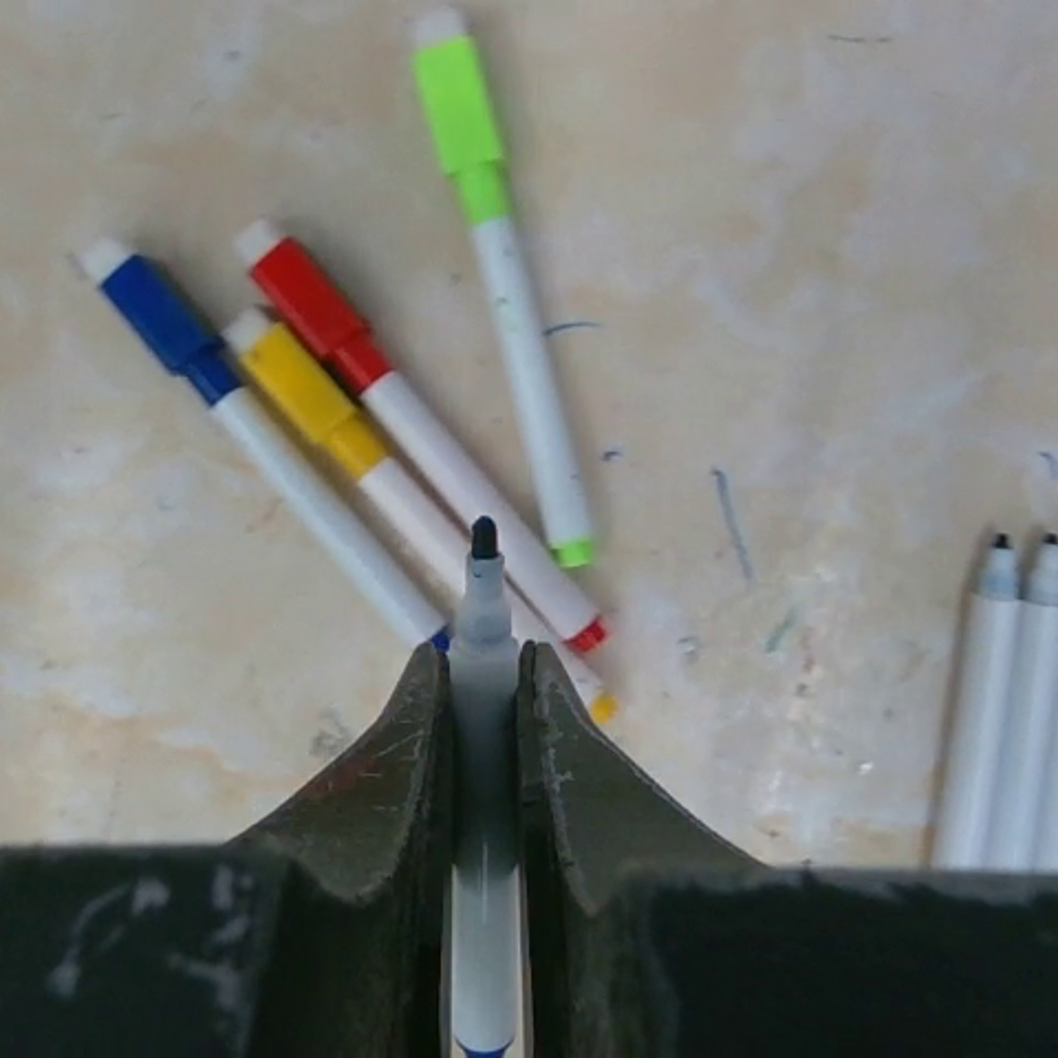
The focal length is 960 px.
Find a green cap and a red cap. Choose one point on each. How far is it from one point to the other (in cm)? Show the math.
Green cap: pixel (452, 87), depth ≈ 18.5 cm
Red cap: pixel (289, 276), depth ≈ 19.1 cm
Difference across the image ≈ 4.9 cm
Depth difference = 19.1 - 18.5 = 0.6 cm
Straight-line distance = sqrt(difference across the image^2 + depth difference^2) = sqrt(4.9^2 + 0.6^2) = 4.9 cm
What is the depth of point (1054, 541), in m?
0.194
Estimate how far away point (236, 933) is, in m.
0.033
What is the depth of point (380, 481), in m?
0.198
